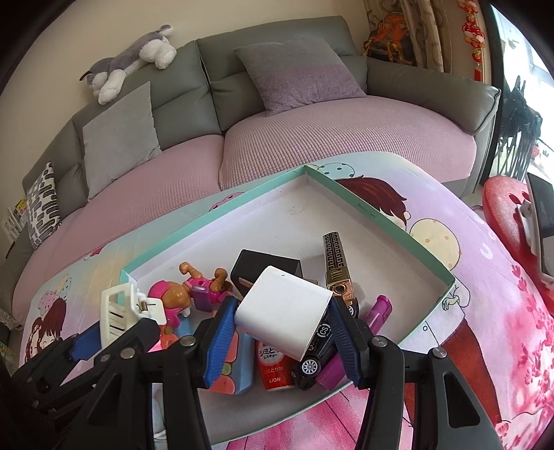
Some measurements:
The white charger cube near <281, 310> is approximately 0.041 metres in width.
